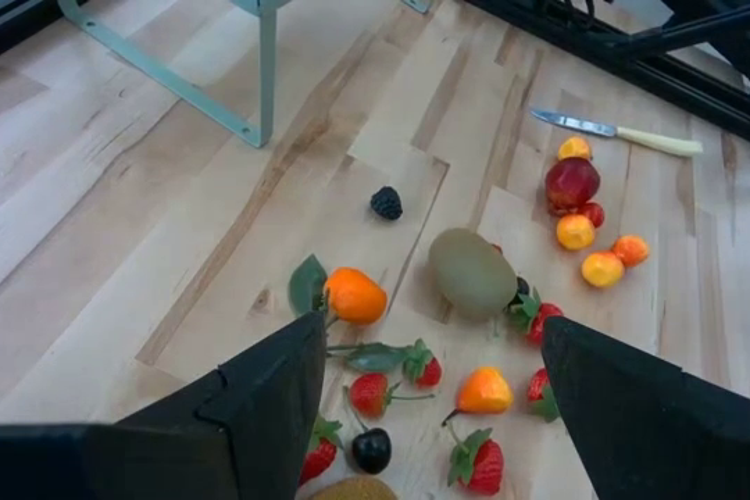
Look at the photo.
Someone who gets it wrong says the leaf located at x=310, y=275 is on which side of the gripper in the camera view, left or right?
Right
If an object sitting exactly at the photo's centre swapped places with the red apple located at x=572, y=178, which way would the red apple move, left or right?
Left
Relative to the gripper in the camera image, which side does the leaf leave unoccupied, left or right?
Right
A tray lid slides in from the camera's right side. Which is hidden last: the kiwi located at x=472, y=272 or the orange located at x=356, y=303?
The orange
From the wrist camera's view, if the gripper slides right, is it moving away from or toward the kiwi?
Toward
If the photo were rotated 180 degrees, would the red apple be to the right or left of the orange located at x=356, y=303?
Left
